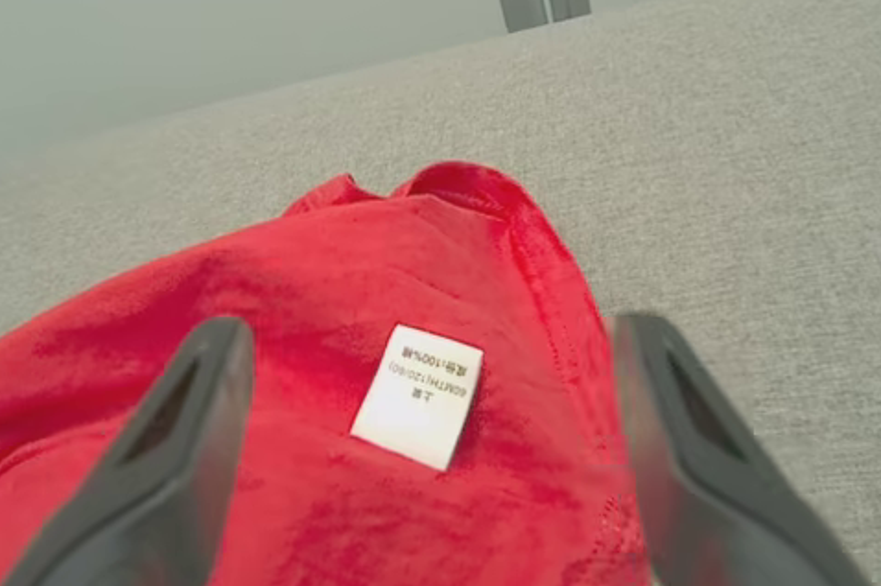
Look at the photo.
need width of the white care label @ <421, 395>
25mm.
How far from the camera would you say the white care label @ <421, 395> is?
231mm.
